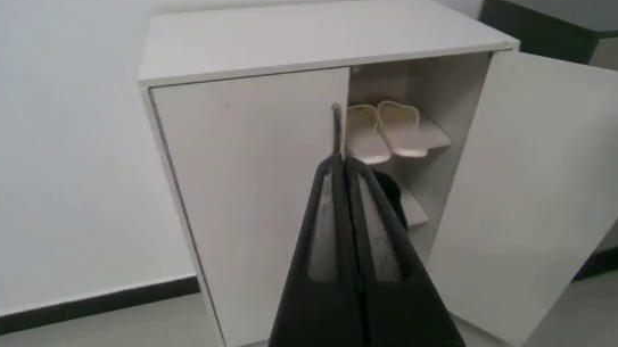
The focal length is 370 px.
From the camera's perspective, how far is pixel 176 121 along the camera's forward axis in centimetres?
45.2

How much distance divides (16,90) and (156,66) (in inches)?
15.31

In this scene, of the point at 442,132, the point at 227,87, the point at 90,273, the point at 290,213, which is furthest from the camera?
the point at 90,273

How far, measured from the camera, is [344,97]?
503 mm

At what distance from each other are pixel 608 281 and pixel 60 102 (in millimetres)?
1557

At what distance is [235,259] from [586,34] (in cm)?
66.8

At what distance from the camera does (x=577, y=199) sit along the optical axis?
1.891 ft

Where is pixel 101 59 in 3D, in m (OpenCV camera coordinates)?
(-0.362, -0.199, 0.659)

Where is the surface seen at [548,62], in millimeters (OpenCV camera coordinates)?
(330, -154, 513)

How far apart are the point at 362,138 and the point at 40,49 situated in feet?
1.850

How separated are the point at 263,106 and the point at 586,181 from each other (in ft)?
1.621

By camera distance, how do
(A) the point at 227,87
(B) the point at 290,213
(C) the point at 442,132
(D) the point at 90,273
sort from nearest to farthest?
(A) the point at 227,87 < (B) the point at 290,213 < (C) the point at 442,132 < (D) the point at 90,273

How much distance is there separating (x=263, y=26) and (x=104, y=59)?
306 millimetres

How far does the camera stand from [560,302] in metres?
1.103

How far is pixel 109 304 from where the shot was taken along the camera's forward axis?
101.5 centimetres

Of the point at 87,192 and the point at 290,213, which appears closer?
the point at 290,213

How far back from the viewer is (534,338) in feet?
3.315

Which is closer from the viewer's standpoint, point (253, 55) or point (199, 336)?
point (253, 55)

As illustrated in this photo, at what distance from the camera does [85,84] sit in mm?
676

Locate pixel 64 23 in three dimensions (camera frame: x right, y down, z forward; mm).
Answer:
(-397, -244, 612)

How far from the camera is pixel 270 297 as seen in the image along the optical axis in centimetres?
73.7

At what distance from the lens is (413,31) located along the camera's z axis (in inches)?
21.76

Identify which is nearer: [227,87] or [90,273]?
[227,87]
